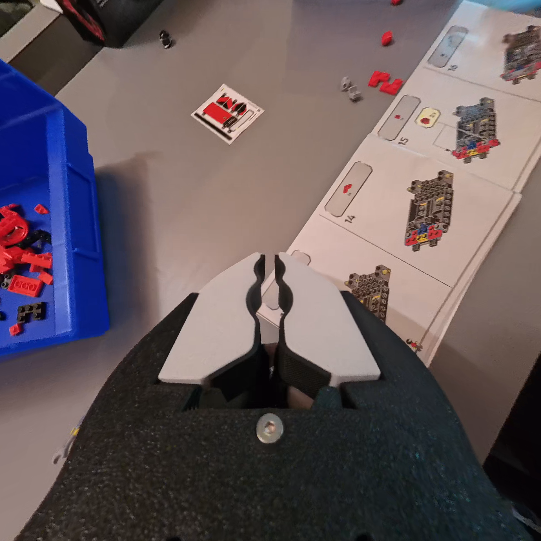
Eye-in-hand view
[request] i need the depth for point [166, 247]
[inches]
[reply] roughly 8.5 in
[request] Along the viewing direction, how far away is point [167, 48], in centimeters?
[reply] roughly 28.9 cm
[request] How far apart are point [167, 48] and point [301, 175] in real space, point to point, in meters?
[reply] roughly 0.262 m
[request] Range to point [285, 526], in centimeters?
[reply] roughly 3.8 cm
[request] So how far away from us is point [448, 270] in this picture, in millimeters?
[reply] roughly 173 mm
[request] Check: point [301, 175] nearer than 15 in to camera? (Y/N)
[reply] Y
